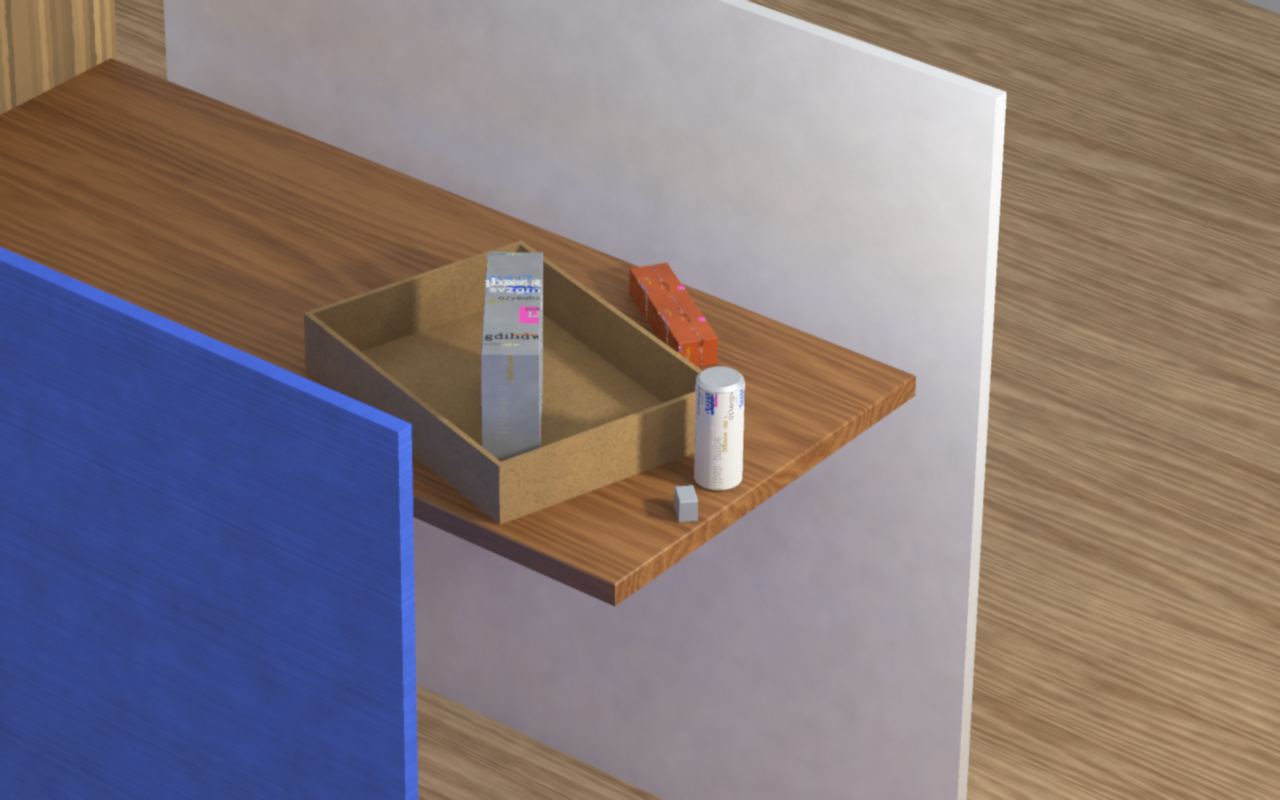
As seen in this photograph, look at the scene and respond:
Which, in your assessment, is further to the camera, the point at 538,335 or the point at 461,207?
the point at 461,207

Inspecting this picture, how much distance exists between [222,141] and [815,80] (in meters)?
0.827

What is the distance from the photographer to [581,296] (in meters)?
5.425

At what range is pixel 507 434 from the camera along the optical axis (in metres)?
5.165

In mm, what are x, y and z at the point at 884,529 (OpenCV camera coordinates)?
(297, 157, 5717)

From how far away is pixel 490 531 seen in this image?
5120 mm

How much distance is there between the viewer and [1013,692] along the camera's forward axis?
251.78 inches

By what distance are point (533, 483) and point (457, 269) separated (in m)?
0.426

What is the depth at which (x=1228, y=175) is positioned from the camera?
766.0cm

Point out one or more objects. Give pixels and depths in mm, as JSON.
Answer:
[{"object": "can", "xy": [719, 428], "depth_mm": 5142}, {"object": "box", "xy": [673, 313], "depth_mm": 5451}]

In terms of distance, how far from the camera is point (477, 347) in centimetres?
544.5

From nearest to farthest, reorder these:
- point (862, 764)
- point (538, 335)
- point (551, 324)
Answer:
1. point (538, 335)
2. point (551, 324)
3. point (862, 764)

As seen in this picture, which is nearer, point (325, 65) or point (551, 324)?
point (551, 324)

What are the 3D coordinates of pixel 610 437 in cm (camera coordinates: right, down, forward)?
(-3.2, 4.1, 517.0)

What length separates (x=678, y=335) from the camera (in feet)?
17.744

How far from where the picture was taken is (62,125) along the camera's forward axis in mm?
5909

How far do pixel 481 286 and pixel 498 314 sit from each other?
0.320 m

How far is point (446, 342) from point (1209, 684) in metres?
1.461
